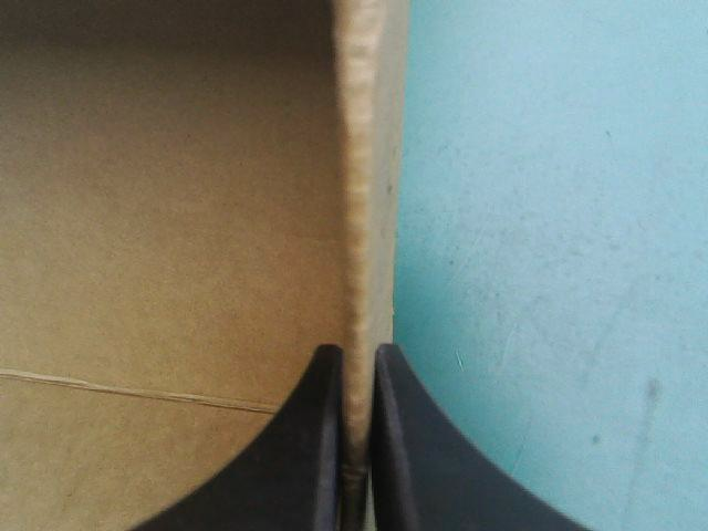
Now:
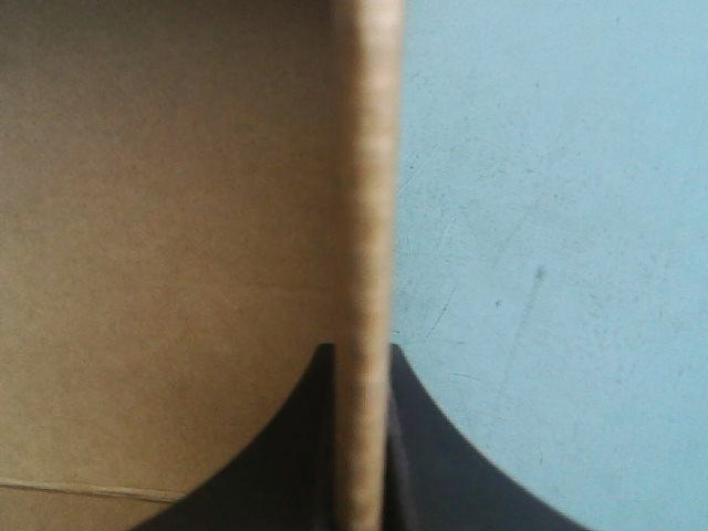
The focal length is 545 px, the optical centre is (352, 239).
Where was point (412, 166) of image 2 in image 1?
[453, 261]
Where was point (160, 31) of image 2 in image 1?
out of view
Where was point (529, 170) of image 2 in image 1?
[613, 247]
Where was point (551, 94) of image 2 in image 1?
[628, 142]
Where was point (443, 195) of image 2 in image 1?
[498, 294]
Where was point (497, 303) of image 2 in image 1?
[595, 440]
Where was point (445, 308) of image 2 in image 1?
[521, 451]
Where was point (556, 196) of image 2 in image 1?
[659, 277]
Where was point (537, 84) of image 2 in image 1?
[606, 132]
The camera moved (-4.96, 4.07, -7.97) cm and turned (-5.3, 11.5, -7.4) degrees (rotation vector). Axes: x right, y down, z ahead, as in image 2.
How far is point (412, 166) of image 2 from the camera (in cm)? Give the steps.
Match in image 1: (453, 261)
Lens distortion: small
Corrected for the turn = (453, 261) rotated by (5.3, -11.5, 7.4) degrees = (342, 216)
Parallax in x = 342 - 412 = -70 px
Pixels from centre = 342 - 352 = -10 px
Depth = (focal length * move right - pixels from centre * move ahead) / parallax = (545 * (-4.96) - (-10) * (-7.97)) / (-70) = (-2703.2 - 79.7) / (-70) = -2782.9 / (-70) = 39.8 cm
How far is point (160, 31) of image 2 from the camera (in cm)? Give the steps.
Match in image 1: out of view, so can't triangulate
Depth by eye ≈ 15.3 cm
